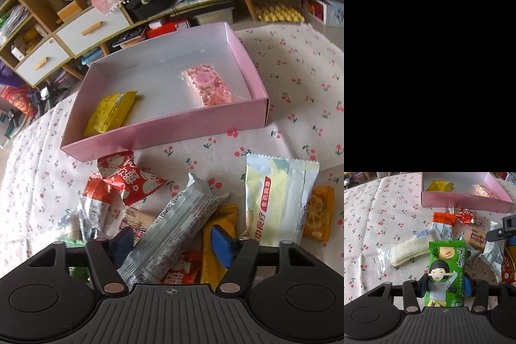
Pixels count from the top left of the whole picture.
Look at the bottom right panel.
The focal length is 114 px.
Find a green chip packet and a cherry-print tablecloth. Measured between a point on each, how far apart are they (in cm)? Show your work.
Green chip packet: pixel (446, 261), depth ≈ 14.2 cm
Cherry-print tablecloth: pixel (370, 214), depth ≈ 22.2 cm
Gap across the image ≈ 20.9 cm
Depth gap = 22.2 - 14.2 = 8.0 cm
Straight-line distance = √(gap across the image² + depth gap²) = √(20.9² + 8.0²) = 22.4 cm
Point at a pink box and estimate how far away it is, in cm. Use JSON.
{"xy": [461, 199], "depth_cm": 24.0}
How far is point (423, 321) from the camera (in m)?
0.049
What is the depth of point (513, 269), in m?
0.186
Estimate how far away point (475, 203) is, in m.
0.255
